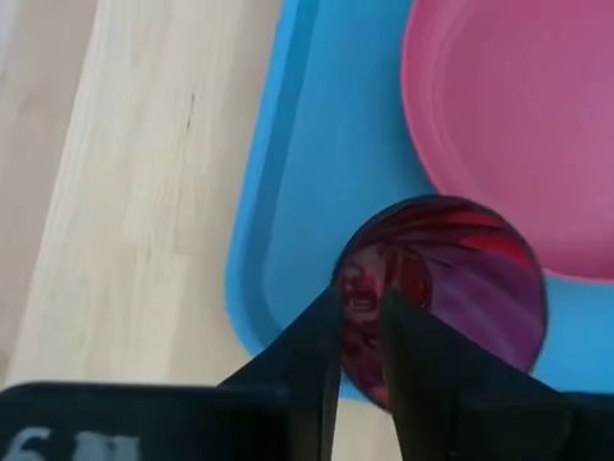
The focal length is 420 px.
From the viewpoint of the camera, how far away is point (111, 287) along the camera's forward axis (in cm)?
26.6

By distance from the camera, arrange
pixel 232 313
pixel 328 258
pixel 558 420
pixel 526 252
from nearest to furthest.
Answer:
pixel 558 420
pixel 526 252
pixel 232 313
pixel 328 258

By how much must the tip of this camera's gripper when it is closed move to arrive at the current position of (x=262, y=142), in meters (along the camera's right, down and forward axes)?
(-0.040, -0.073, 0.143)

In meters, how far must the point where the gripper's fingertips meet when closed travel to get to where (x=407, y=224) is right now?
0.066

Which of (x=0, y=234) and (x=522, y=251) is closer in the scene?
(x=522, y=251)

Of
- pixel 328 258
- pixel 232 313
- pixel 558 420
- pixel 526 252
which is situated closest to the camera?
pixel 558 420

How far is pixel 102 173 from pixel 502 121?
0.267m

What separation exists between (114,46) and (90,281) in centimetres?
15.4

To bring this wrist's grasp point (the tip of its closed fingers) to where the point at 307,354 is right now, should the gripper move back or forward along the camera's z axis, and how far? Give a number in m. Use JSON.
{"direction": "back", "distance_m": 0.040}

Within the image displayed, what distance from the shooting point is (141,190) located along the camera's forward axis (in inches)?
10.66

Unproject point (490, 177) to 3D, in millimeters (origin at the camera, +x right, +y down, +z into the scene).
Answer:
(122, -35, 271)

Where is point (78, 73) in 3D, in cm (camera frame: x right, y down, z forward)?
(-14.8, -10.2, 27.3)

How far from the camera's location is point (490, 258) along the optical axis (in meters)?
0.167

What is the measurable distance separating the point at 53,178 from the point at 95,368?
4.84 inches

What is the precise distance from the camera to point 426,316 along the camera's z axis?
0.083 m

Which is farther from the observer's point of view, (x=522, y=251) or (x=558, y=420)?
(x=522, y=251)

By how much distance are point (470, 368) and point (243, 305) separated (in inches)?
7.74

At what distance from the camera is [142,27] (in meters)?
0.278

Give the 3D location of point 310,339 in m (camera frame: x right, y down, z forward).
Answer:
(0.001, 0.020, 0.074)

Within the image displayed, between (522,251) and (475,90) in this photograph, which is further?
(475,90)

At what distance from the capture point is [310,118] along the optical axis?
27.7 cm

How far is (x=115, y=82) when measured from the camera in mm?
274

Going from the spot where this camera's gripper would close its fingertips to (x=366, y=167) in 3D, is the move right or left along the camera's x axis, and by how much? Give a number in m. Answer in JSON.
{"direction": "right", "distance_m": 0.027}

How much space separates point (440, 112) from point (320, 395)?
0.808 ft

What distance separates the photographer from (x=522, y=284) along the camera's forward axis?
0.164m

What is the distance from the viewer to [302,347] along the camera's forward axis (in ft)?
0.232

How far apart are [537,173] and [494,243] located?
144 mm
